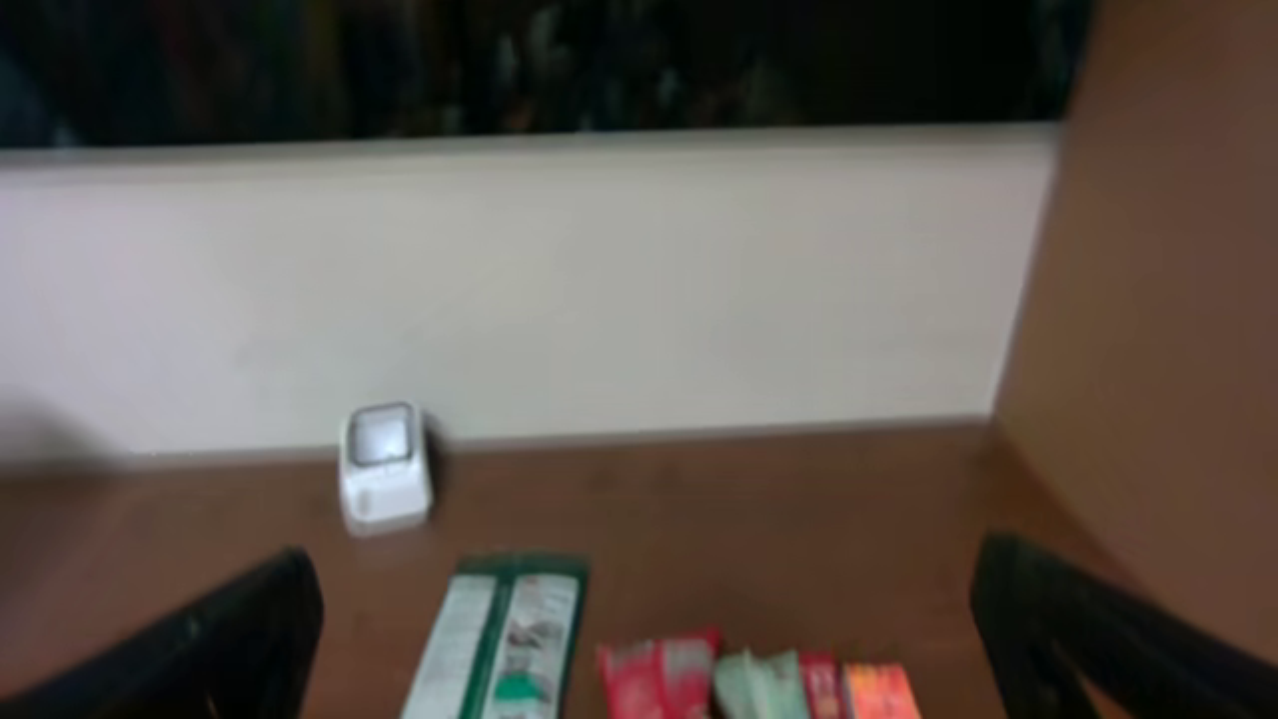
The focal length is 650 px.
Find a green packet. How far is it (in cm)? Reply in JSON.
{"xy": [494, 666], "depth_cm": 55.0}
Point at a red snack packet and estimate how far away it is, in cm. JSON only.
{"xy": [659, 672], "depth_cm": 51.7}
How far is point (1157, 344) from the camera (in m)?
0.61
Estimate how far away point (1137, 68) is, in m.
0.61
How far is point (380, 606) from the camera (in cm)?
63.1
